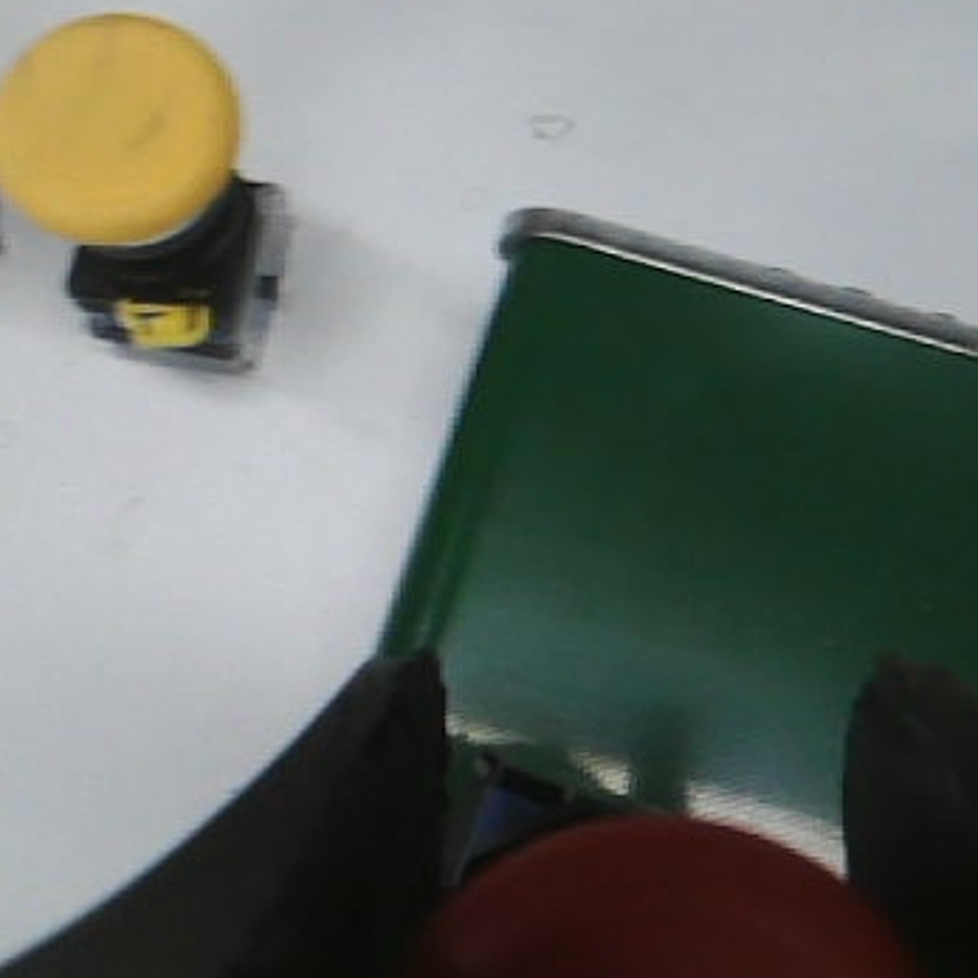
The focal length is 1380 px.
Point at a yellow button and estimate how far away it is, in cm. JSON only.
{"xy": [116, 114], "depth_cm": 21.5}
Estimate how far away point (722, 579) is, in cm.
21.1
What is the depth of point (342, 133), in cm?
29.7
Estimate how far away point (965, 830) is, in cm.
9.9
